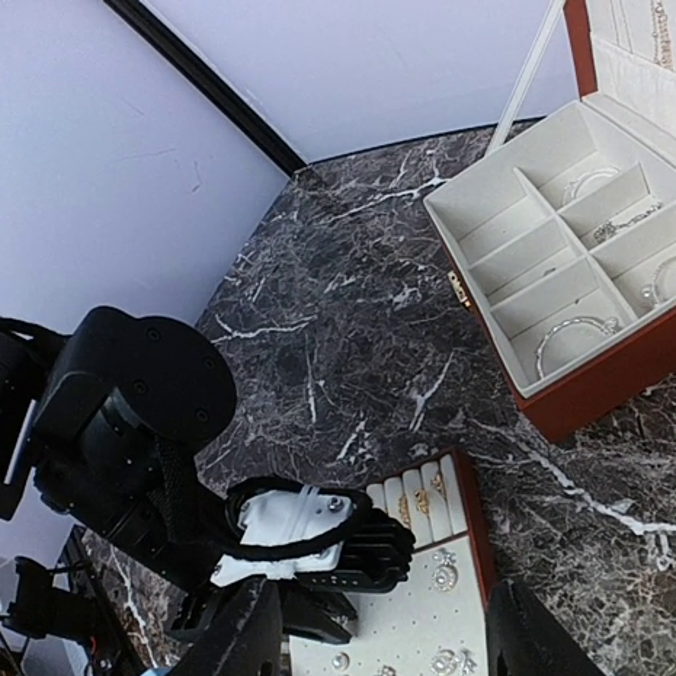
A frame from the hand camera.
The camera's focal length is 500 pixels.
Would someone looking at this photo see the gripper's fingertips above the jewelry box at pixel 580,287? No.
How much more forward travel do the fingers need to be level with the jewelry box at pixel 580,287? 0.256 m.
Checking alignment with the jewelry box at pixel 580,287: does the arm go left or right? Right.
